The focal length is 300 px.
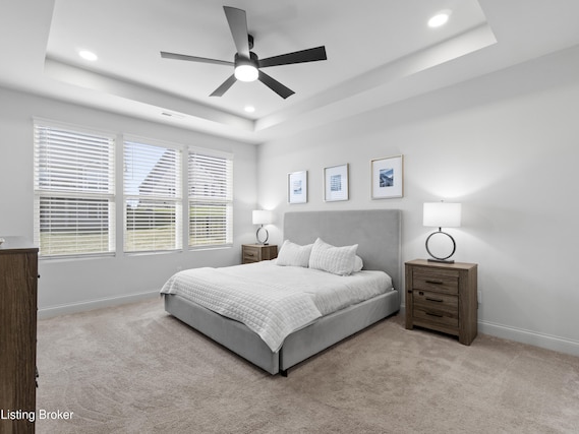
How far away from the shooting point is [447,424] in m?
1.78

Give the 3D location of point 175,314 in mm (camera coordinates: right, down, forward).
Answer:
(-1352, 1159, 3499)

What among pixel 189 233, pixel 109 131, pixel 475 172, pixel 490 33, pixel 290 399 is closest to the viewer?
pixel 290 399

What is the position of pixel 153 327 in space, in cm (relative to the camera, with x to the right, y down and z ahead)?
(-153, 125, 331)

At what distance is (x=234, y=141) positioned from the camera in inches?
225

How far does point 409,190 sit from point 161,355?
3349mm

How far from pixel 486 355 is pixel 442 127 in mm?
2463

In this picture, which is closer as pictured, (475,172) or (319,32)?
(319,32)

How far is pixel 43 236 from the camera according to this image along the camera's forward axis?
3684mm

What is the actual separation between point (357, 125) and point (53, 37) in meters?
3.62

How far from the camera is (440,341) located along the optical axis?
2.99m

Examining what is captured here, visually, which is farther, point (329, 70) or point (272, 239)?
point (272, 239)

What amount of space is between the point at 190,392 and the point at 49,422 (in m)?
0.82

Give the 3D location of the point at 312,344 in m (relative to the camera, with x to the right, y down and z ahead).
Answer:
(0.20, 1.11, 2.59)

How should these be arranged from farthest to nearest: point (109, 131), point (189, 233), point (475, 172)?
point (189, 233)
point (109, 131)
point (475, 172)

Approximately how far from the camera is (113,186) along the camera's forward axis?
167 inches

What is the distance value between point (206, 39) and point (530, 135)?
130 inches

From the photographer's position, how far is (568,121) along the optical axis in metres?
2.74

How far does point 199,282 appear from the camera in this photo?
10.5 feet

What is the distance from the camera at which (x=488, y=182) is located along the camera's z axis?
10.4 ft

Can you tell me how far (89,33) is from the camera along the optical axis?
8.85 ft

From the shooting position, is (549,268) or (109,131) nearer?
(549,268)

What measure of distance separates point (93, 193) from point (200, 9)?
292 centimetres
